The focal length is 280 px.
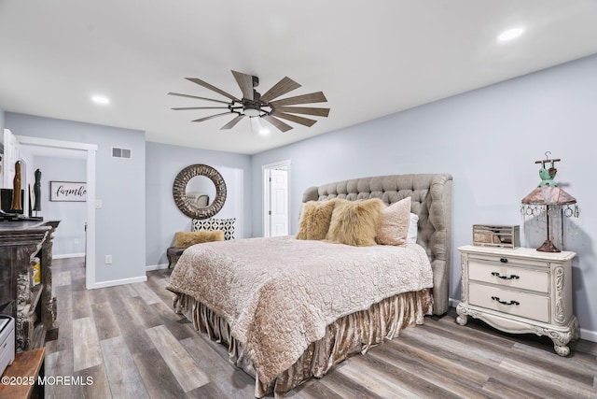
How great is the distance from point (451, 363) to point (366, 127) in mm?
3080

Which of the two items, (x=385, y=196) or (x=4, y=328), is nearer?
(x=4, y=328)

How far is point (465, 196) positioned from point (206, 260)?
9.23 feet

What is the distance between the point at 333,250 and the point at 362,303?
49cm

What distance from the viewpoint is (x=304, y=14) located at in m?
1.84

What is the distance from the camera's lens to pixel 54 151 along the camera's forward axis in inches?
240

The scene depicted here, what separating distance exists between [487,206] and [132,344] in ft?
11.9

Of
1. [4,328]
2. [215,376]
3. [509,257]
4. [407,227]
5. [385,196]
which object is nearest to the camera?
[4,328]

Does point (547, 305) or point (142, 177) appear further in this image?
point (142, 177)

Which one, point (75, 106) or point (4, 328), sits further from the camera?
point (75, 106)

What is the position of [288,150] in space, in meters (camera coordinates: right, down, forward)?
(-0.19, -0.96, 5.57)

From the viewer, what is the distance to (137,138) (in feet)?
14.7

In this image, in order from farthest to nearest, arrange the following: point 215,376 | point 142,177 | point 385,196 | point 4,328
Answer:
point 142,177 > point 385,196 > point 215,376 > point 4,328

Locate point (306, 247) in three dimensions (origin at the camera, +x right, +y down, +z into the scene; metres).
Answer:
(0.08, 0.47, 2.74)

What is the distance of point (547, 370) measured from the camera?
1.95 m

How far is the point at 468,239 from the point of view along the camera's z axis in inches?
121

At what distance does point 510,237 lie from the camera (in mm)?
2545

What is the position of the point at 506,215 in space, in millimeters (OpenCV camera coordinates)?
(2077, 159, 2803)

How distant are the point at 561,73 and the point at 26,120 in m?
6.08

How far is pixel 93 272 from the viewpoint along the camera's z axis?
4078mm

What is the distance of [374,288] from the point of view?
2.34 m

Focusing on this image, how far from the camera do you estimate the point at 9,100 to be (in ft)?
10.6

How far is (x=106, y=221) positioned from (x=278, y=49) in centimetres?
368
